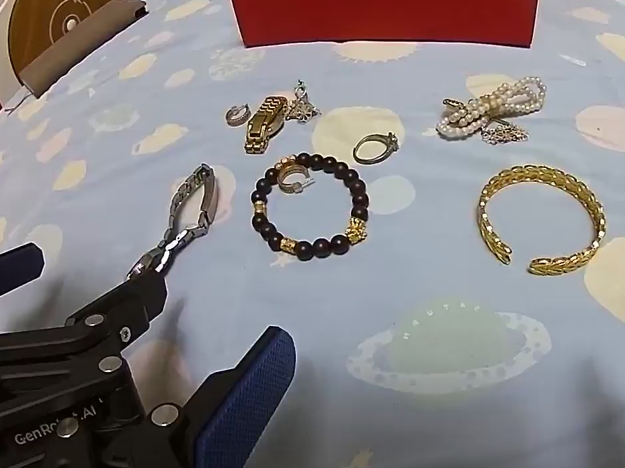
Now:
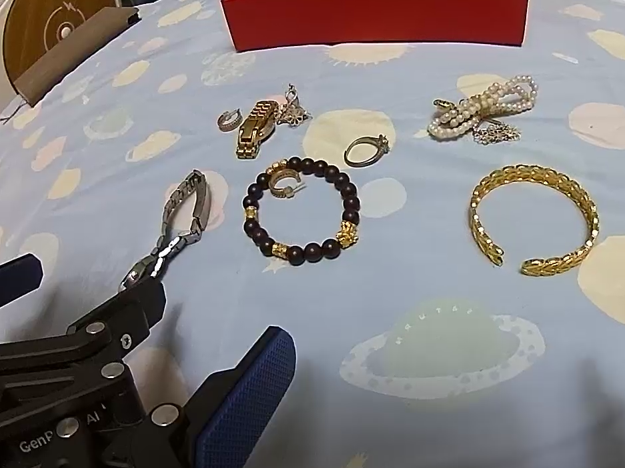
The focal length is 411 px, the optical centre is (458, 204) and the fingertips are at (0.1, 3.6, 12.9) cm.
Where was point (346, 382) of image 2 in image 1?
[353, 377]
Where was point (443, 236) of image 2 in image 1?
[451, 234]
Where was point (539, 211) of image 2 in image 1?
[546, 211]
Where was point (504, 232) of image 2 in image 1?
[512, 231]
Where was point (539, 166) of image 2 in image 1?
[546, 166]
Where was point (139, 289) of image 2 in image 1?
[140, 282]
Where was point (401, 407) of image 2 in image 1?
[405, 403]
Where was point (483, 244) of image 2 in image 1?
[491, 242]
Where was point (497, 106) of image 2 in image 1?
[506, 106]
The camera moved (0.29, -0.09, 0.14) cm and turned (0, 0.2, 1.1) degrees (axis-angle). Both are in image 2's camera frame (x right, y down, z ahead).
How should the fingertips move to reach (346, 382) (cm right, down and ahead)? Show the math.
Same point in image 1: (353, 377)
Lens distortion: too large to triangulate
Depth by eye ≈ 13.3 cm
Right of the camera ≈ -4.0 cm
Down from the camera ≈ 6.3 cm
Offset = (right, down, depth) − fingertips = (-4.0, 6.3, 13.3) − (0.1, 3.6, 12.9) = (-4.1, 2.7, 0.4) cm
Would the fingertips close on that exact spot? no
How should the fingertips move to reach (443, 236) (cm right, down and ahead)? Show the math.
Same point in image 1: (451, 234)
Lens distortion: small
Corrected for the turn = (451, 234) rotated by (0, -0.2, -1.1) degrees = (450, 234)
Parallax in x = 450 − 443 = 7 px, too small to triangulate
Depth by eye ≈ 17.6 cm
Right of the camera = (x − centre x) × depth / focal length = (443 − 458) × 17.6 / 411 = -0.6 cm
Down from the camera = (y − centre y) × depth / focal length = (236 − 204) × 17.6 / 411 = 1.4 cm
Offset = (right, down, depth) − fingertips = (-0.6, 1.4, 17.6) − (0.1, 3.6, 12.9) = (-0.7, -2.2, 4.7) cm
Would the fingertips close on that exact spot? no
